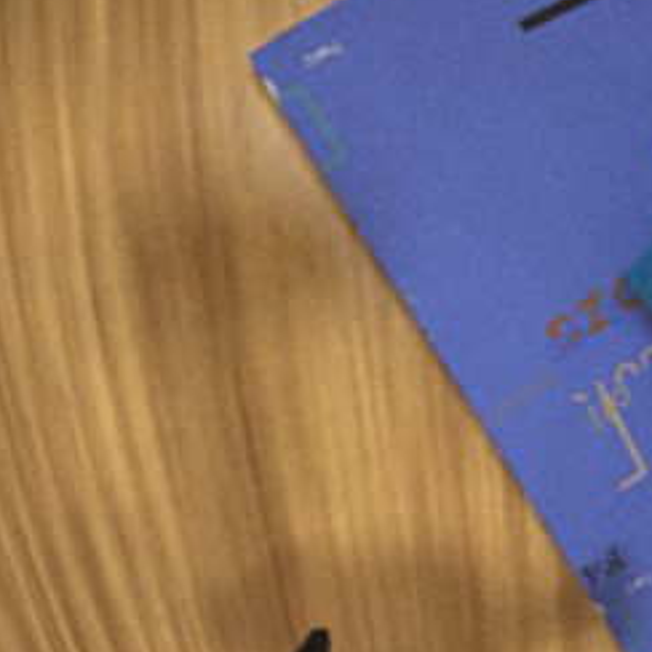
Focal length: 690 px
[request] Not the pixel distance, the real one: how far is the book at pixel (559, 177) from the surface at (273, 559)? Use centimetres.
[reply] 11.9 centimetres
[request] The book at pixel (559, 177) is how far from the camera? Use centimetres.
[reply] 14.3 centimetres
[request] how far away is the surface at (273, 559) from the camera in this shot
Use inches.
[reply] 6.9 inches
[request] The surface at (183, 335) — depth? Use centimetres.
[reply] 16.3 centimetres
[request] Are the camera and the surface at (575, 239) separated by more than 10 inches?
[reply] no
